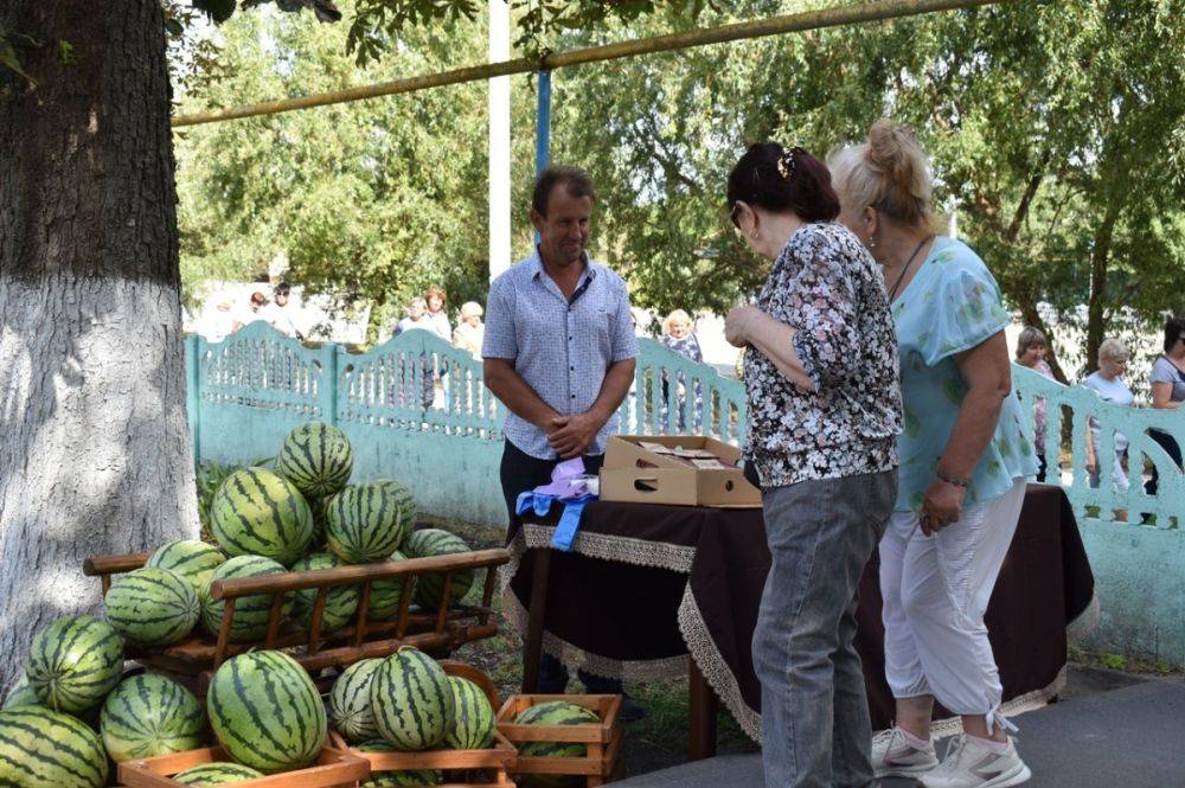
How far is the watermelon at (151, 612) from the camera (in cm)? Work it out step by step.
Edges: (103, 607), (200, 607)
Real size ≈ 28.5 cm
Apparent size = 200 - 103 = 97 px
Focal length ≈ 1440 px
Depth = focal length * real size / apparent size = 1440 * 28.5 / 97 = 423.1 cm
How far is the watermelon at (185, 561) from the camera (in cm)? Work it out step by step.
Edges: (145, 566), (225, 558)
Real size ≈ 25.1 cm
Apparent size = sqrt((225 - 145)^2 + (566 - 558)^2) = 80 px
Depth = focal length * real size / apparent size = 1440 * 25.1 / 80 = 451.8 cm
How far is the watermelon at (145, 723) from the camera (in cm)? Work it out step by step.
Edges: (99, 717), (204, 717)
Real size ≈ 29.8 cm
Apparent size = 204 - 99 = 105 px
Depth = focal length * real size / apparent size = 1440 * 29.8 / 105 = 408.7 cm
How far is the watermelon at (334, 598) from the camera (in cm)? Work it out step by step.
Edges: (327, 552), (327, 632)
Real size ≈ 24.6 cm
Apparent size = 632 - 552 = 80 px
Depth = focal length * real size / apparent size = 1440 * 24.6 / 80 = 442.8 cm
